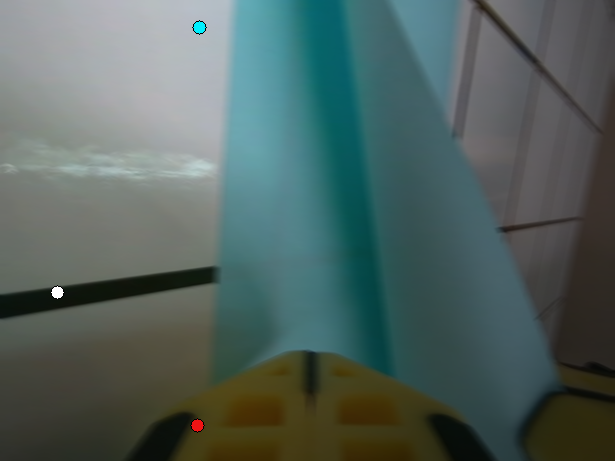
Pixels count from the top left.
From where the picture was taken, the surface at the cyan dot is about 3 inches away.
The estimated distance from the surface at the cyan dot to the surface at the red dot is 3 inches.
